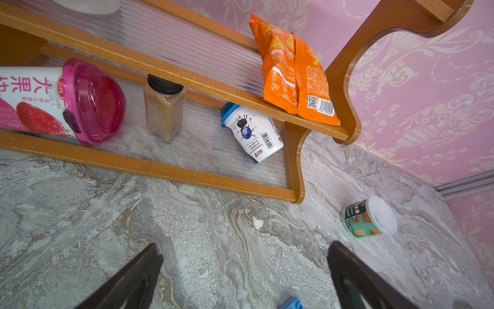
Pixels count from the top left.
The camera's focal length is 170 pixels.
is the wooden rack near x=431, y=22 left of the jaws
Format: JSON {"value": false}
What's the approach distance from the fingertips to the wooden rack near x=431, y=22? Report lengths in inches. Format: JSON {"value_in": 5.9}
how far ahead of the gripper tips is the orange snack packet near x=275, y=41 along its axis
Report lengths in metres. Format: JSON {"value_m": 0.185}
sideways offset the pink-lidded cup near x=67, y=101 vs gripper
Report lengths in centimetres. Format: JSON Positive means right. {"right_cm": -19.3}
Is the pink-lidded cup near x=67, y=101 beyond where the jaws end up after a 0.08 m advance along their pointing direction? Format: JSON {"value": true}
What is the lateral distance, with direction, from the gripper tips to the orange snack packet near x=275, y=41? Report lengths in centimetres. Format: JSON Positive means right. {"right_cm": 3.7}
